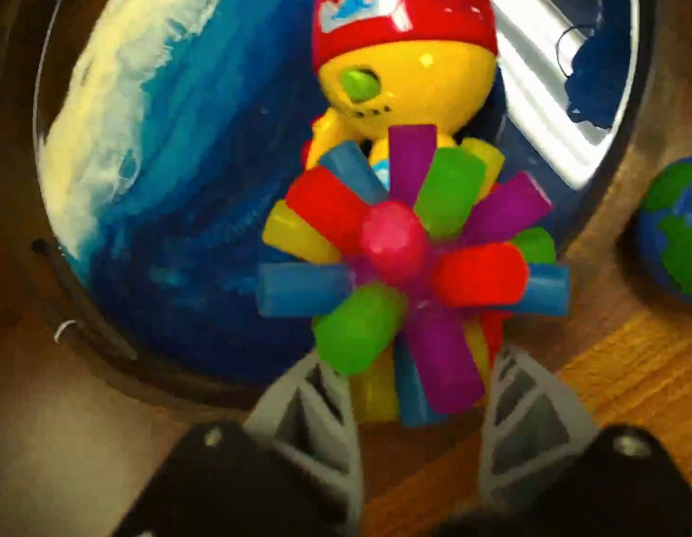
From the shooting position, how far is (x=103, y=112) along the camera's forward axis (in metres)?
0.303

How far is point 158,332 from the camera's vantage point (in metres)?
0.290

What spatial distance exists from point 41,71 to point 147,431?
0.269 meters

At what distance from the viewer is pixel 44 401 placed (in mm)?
359

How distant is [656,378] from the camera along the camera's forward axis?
198 mm

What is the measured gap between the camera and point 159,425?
310 mm

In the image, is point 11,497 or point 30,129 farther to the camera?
point 11,497

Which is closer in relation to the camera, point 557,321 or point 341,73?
point 341,73

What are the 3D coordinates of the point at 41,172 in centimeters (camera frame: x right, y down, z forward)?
(-21.9, -6.5, 32.6)

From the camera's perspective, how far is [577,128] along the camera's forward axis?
0.197 metres

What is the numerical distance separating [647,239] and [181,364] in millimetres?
255

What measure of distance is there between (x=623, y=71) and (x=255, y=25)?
0.668ft

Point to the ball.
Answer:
(403,258)

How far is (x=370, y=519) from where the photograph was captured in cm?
25.6

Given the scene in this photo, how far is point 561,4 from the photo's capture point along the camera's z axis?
0.196m

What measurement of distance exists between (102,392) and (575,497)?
33.8cm

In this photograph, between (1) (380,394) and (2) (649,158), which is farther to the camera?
(2) (649,158)

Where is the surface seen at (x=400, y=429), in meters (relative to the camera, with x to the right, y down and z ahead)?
(0.028, 0.087, 0.248)
